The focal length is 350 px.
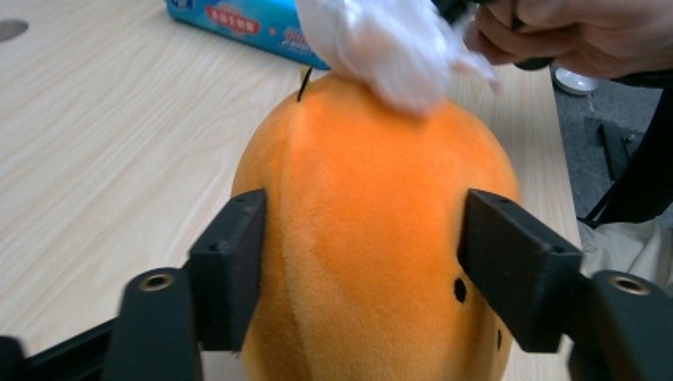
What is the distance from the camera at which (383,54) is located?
0.104 metres

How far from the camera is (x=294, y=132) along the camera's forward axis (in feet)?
0.307

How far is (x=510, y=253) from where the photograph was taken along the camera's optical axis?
77 millimetres

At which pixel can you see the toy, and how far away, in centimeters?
(365, 207), 8.6 centimeters

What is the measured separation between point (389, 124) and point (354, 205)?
0.086 ft

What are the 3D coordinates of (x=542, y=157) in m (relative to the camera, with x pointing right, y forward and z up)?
(0.148, 0.247, 0.024)

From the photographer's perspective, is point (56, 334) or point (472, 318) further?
point (56, 334)

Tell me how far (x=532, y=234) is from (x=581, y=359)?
0.024m

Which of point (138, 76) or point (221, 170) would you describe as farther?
point (138, 76)

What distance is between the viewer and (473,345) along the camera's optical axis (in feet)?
0.276

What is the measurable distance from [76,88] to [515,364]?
0.357 m

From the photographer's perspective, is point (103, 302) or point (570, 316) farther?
point (103, 302)

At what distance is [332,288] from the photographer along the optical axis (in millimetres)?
80

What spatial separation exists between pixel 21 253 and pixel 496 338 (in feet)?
0.770

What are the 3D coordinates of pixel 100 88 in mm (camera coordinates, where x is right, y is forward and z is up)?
(-192, 278, 84)

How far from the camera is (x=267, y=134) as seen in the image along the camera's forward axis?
4.01 inches

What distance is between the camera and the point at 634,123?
127.5 centimetres

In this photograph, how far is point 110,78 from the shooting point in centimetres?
28.7

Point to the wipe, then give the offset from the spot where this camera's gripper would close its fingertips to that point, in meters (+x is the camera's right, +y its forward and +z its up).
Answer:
(389, 43), offset (0.006, -0.012, 0.051)
